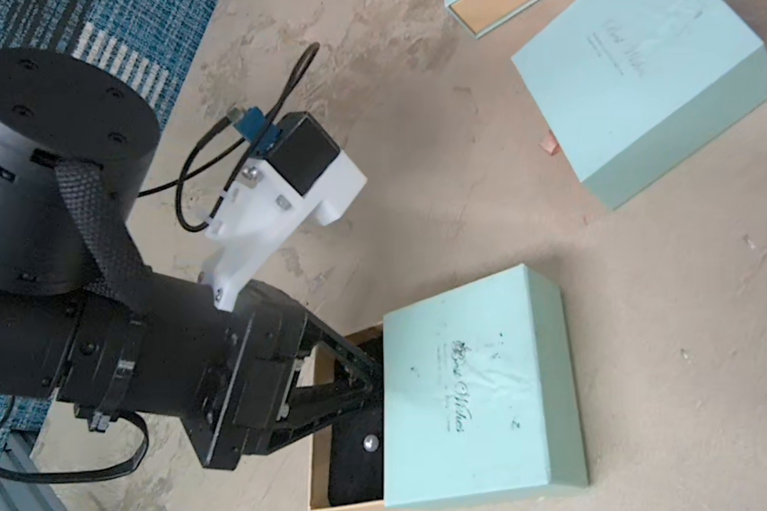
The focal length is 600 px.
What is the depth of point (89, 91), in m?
0.205
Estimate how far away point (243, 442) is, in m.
0.258
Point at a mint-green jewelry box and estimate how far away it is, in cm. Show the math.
Location: (479, 390)
Edges: (384, 401), (573, 373)
Span in the image = √((573 - 384)² + (401 - 373)²) = 191 px
True span ≈ 9.8 cm
Depth = focal length × true span / span in the image = 600 × 9.8 / 191 = 30.8 cm
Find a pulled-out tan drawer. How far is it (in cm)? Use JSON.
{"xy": [313, 465], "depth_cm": 34.5}
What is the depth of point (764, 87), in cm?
27.2
